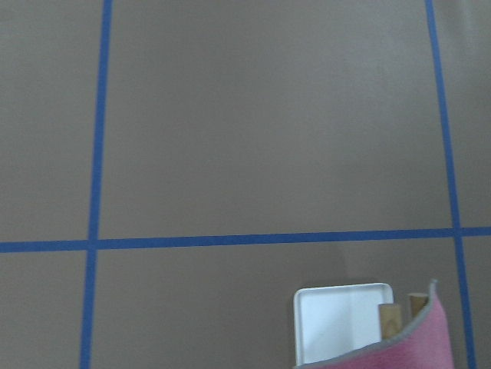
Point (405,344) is 138 mm above the table.
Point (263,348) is 0 mm above the table.
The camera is 380 mm above the table.
